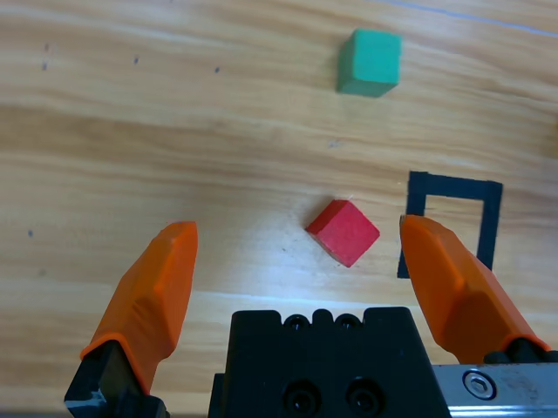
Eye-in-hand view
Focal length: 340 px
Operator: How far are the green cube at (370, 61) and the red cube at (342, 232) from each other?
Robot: About 13.9 centimetres
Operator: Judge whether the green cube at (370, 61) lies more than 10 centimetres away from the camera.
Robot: Yes
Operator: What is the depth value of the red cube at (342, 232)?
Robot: About 27.6 centimetres
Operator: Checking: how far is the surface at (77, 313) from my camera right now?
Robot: About 28.8 centimetres
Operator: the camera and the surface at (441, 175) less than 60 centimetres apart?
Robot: Yes
